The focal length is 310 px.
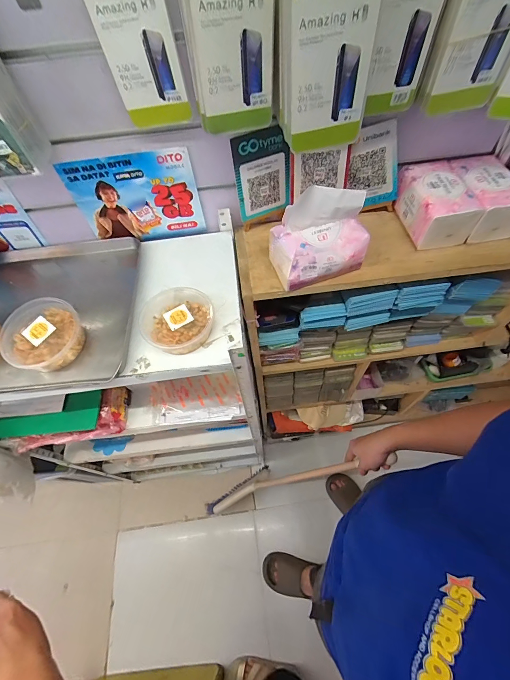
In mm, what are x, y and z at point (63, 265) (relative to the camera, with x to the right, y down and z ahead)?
(-404, -157, 657)

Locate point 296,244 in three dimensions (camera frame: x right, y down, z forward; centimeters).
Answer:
(6.4, -14.8, 48.6)

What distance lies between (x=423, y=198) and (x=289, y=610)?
1.340 m

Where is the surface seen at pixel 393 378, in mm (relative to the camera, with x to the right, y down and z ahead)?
(475, 132, 1073)

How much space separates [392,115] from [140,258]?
0.489m

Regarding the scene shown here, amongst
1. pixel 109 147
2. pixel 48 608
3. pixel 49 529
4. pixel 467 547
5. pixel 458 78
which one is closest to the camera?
pixel 467 547

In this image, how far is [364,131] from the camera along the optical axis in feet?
1.601

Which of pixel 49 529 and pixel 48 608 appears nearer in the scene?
pixel 48 608

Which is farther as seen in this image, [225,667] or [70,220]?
[225,667]

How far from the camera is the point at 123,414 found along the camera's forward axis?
71.2 centimetres

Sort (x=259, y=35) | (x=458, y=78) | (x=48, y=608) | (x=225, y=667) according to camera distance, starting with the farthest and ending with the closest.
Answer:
(x=48, y=608)
(x=225, y=667)
(x=458, y=78)
(x=259, y=35)

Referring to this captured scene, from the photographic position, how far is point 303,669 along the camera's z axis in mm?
1036

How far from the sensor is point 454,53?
0.379m

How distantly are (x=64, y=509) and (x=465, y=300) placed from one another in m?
1.735

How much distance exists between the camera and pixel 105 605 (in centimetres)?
127.4

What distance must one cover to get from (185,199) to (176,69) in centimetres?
19.8

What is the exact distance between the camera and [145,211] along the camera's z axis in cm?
59.3

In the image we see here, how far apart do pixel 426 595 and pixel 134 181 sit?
648mm

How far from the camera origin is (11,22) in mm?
367

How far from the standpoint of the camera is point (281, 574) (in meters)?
1.179

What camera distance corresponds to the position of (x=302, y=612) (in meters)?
1.101

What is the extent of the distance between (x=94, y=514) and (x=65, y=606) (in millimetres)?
323
